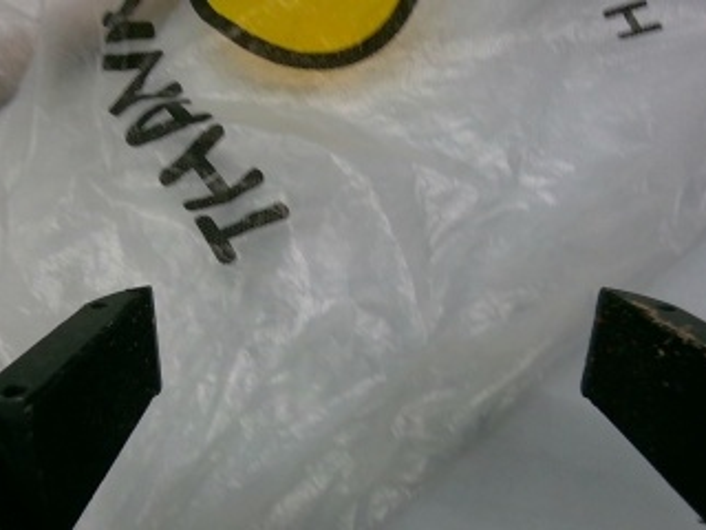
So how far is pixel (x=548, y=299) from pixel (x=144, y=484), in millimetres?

120 millimetres

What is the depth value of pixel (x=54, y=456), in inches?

2.3 inches

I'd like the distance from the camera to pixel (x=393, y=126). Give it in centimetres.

16.6 centimetres

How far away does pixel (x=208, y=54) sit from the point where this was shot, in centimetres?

18.7 centimetres

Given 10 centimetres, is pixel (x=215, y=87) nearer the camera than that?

no

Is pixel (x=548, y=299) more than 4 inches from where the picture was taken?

yes

